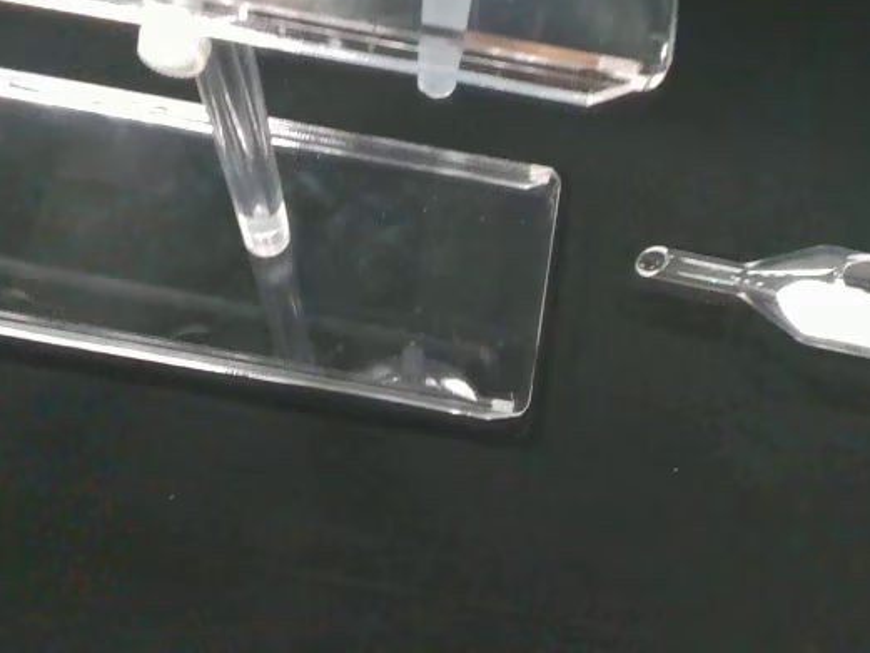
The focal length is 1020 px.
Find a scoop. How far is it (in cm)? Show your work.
Pixel: (830, 299)
Edges: (785, 330), (801, 248)
Apparent size = sqrt((801 - 785)^2 + (330 - 248)^2) = 84 px
Real size: about 2.9 cm
Depth = focal length * real size / apparent size = 1020 * 2.9 / 84 = 35.2 cm
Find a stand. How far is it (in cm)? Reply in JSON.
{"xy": [254, 254], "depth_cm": 35.6}
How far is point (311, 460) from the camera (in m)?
0.33
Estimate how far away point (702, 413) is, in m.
0.35
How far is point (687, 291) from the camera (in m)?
0.36
